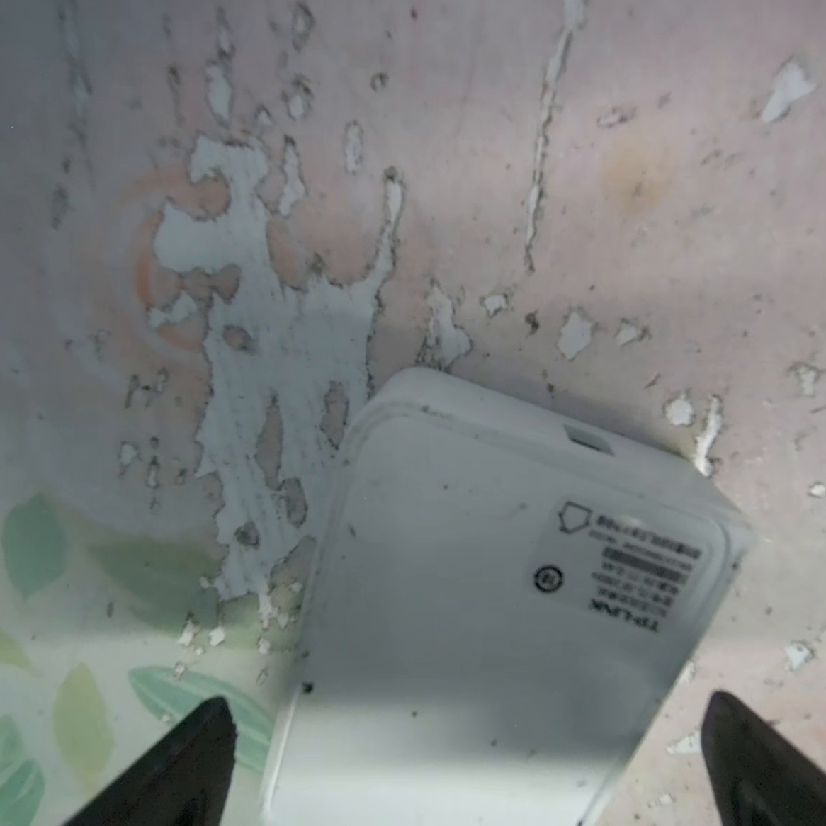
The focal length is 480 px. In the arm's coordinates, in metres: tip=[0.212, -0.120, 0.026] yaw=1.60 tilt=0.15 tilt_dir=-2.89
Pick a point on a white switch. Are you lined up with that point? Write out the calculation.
White switch: pixel (502, 601)
Where the gripper would land: (460, 711)
Gap right in the picture ≈ 0.008 m
Gap up in the picture ≈ 0.024 m
Picture right, in the arm's axes = (cos(yaw), sin(yaw)) = (cos(1.60), sin(1.60)) = (-0.029, 1.000)
Picture up, in the arm's axes = (-sin(yaw), cos(yaw)) = (-1.000, -0.029)
Move = gap right · picture right + gap up · picture up = 0.008 · (-0.029, 1.000) + 0.024 · (-1.000, -0.029) = (-0.024, 0.007) m
Goal = tip + move = (0.212, -0.120) + (-0.024, 0.007) = (0.188, -0.113) m
Distance to move = √((-0.024)² + 0.007²) = 0.025 m
Lined up (within 0.02 m)? 0.025 ≥ 0.02, so no
